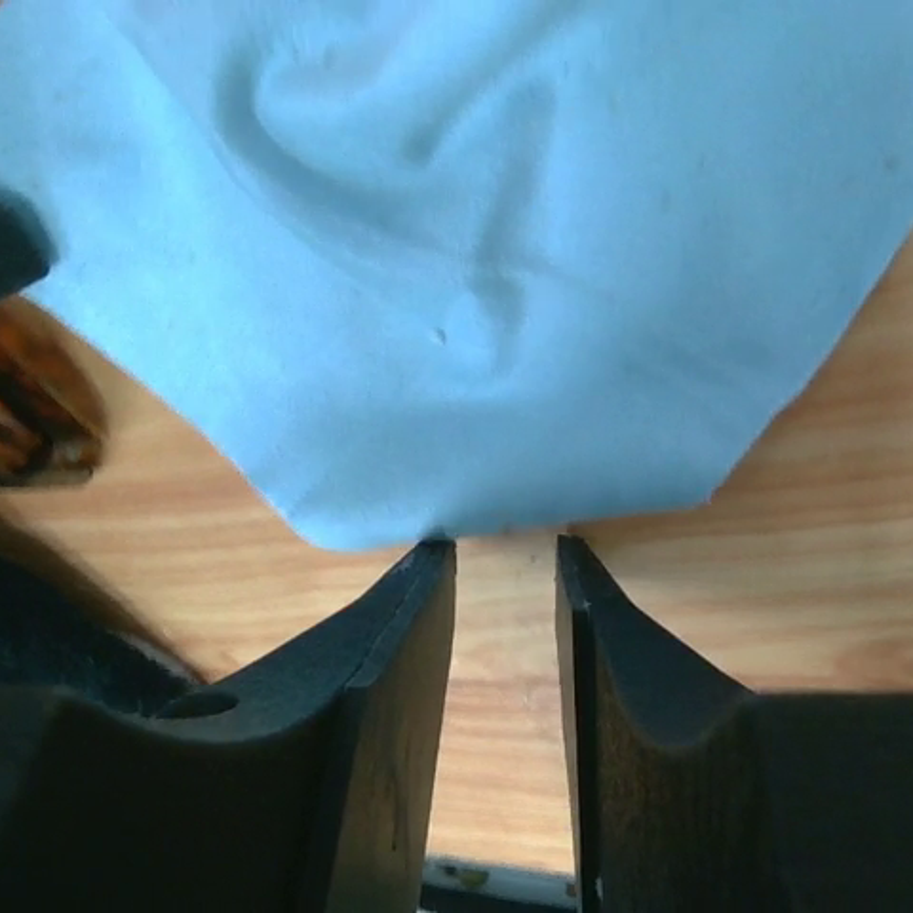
Input: From the tips of the fingers, how far is it to the small light blue cloth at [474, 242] in millimeters?
Output: 58 mm
